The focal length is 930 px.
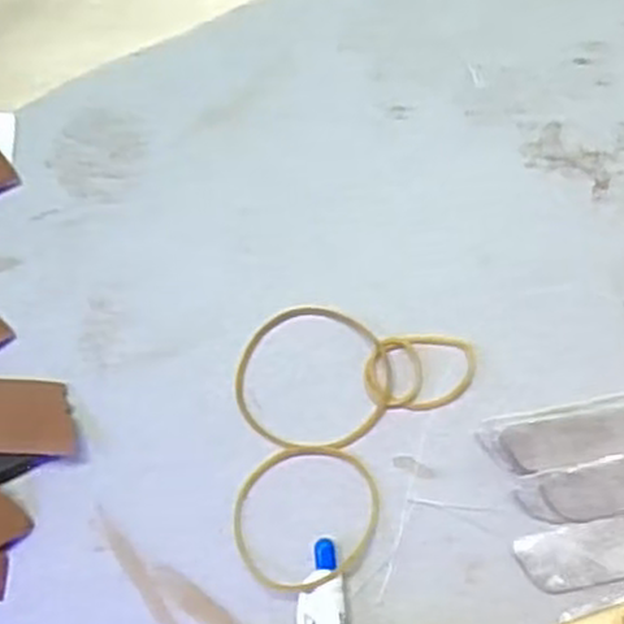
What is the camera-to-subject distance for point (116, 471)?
11.48 inches

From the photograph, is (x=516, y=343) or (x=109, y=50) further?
(x=109, y=50)

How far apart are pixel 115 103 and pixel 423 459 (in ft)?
0.498

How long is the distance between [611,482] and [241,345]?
0.119 metres

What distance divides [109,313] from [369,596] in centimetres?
12.1

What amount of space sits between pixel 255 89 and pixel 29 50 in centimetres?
7.7

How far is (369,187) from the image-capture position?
0.975 feet

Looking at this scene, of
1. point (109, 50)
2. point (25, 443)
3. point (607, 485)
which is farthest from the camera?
point (109, 50)

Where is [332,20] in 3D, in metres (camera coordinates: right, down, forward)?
(0.007, -0.091, 0.309)

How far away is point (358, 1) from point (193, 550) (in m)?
0.180

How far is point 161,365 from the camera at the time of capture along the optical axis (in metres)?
0.294

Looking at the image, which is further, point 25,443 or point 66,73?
point 66,73

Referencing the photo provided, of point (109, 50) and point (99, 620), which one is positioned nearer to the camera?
point (99, 620)

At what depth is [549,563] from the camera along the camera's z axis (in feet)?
0.876

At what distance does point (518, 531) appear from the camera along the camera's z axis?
0.272m

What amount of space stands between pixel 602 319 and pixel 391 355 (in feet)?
0.211

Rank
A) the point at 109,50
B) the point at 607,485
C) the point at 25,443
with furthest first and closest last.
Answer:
the point at 109,50
the point at 25,443
the point at 607,485

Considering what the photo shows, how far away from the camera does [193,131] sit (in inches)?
12.18

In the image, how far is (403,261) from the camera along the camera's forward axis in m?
0.292

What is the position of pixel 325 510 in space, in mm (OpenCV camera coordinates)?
(4, 61, 280)

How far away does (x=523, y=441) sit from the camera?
0.869 ft

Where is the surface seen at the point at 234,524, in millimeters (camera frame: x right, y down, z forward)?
(-24, 66, 283)

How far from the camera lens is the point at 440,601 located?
27.2 cm
